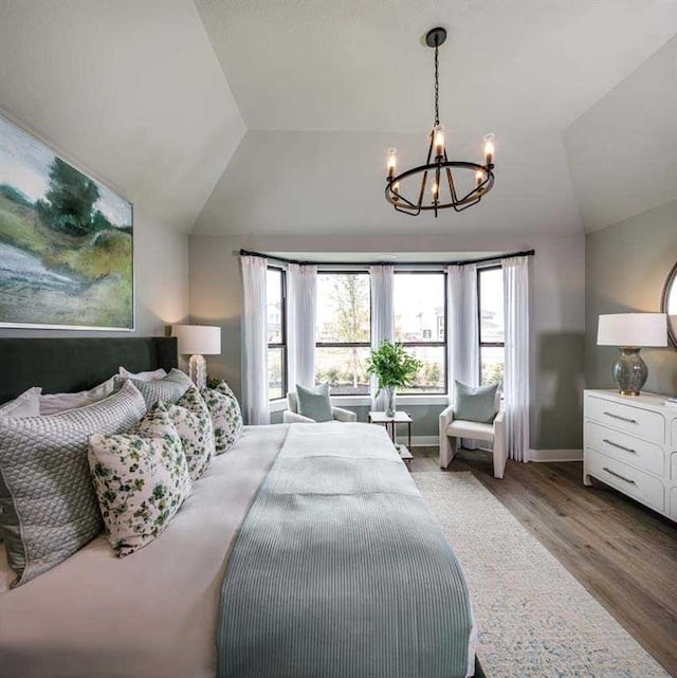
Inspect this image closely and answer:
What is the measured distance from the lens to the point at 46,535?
1.18 m

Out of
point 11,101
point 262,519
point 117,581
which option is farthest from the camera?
point 11,101

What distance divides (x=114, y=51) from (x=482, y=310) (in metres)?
4.22

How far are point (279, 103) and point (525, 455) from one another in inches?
167

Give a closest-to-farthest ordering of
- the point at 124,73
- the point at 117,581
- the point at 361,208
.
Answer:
the point at 117,581 → the point at 124,73 → the point at 361,208

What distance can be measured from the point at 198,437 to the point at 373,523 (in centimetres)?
106

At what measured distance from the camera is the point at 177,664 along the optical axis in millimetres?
997

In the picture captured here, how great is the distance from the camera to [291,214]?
12.5 ft

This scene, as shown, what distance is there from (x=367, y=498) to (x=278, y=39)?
8.68 ft

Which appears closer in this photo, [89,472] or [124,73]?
[89,472]

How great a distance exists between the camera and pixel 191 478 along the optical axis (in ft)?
6.00

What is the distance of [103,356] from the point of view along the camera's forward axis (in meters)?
2.28

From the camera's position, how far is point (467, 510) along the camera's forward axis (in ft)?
9.37

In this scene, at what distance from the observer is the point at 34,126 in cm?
182

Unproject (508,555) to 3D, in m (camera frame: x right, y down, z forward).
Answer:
(1.09, 1.39, 2.26)

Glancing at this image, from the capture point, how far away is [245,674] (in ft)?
3.28

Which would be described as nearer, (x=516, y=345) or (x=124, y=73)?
(x=124, y=73)

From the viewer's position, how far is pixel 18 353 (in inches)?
66.0

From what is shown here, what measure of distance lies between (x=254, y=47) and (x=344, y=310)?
9.56 ft

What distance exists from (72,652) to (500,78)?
364 centimetres

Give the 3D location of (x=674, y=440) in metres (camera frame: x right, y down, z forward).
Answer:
(2.37, 0.72, 2.50)

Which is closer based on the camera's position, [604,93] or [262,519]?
[262,519]

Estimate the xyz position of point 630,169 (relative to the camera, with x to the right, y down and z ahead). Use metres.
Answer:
(2.50, -1.44, 3.02)
